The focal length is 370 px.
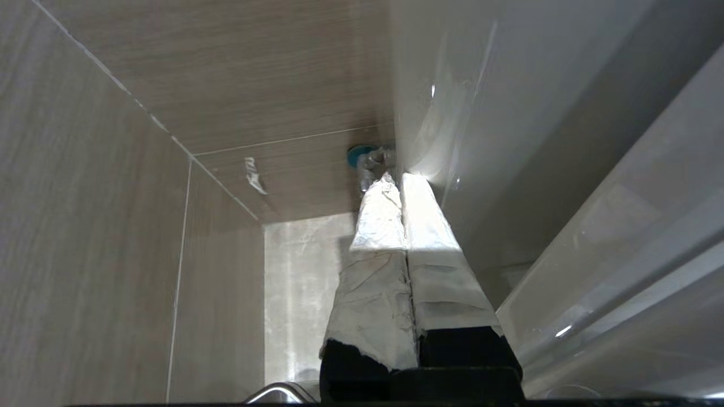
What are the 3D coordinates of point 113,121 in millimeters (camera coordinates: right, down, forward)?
(-278, -95, 402)

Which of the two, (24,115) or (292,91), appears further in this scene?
(292,91)

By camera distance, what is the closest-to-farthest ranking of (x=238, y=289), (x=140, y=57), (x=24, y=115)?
(x=24, y=115)
(x=140, y=57)
(x=238, y=289)

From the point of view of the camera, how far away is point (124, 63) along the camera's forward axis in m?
0.37

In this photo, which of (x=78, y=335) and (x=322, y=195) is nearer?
(x=78, y=335)

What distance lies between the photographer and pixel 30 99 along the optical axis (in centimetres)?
30.7

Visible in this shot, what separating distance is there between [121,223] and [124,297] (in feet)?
0.26

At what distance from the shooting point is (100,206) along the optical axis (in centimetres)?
36.9

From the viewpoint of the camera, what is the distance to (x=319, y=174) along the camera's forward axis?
2.062 feet

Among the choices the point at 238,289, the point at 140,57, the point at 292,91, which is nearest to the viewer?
the point at 140,57

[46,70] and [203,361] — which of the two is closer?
[46,70]

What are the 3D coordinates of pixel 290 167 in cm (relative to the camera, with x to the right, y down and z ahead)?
(-12.2, -6.6, 59.2)

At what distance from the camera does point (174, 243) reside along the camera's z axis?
1.618ft

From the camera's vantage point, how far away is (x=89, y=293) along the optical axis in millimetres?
337

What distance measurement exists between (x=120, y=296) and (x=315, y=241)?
0.44 metres

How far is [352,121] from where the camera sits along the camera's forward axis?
0.52 m

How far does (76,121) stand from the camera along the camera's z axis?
352mm

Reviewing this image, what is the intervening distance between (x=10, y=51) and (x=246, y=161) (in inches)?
11.21

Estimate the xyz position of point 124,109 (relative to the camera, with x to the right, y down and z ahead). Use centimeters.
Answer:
(-27.9, -11.4, 42.1)

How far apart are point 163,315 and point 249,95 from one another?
0.28 metres

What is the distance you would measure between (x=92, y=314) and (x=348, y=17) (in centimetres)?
37.2

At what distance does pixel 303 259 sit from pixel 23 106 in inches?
21.16

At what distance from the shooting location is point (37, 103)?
0.31m
